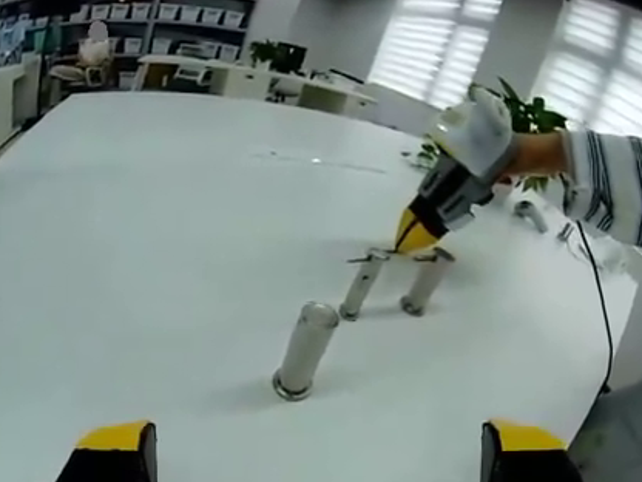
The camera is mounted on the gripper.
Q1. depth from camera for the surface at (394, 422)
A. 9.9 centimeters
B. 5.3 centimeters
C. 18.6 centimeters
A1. C

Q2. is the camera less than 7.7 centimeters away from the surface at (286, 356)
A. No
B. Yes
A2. A

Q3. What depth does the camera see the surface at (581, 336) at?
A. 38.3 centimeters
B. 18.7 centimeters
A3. A

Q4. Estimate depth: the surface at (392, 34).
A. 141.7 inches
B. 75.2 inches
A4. A

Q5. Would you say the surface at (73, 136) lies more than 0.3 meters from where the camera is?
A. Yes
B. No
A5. A

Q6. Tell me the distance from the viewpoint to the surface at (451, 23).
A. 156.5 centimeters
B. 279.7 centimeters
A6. B

